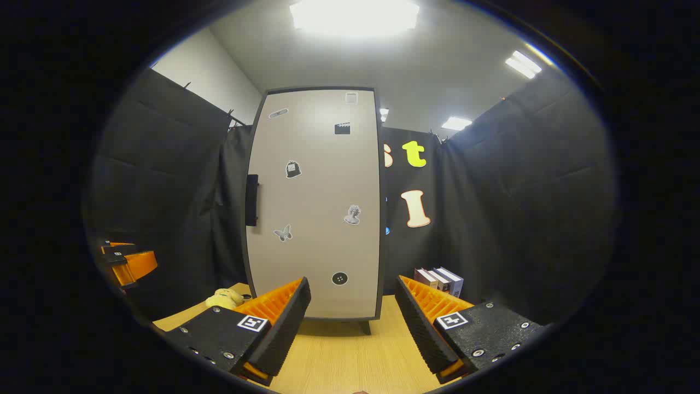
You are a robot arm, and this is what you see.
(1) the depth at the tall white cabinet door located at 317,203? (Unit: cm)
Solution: 42.6
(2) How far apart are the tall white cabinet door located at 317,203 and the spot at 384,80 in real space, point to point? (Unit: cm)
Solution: 256.1
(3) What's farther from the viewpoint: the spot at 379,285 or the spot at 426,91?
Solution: spot at 426,91
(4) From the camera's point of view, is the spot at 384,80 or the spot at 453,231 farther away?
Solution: spot at 384,80
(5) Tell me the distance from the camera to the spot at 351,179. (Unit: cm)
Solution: 43.1
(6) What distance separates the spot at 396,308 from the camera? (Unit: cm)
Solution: 62.1
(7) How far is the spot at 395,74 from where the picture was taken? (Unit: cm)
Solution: 176.3
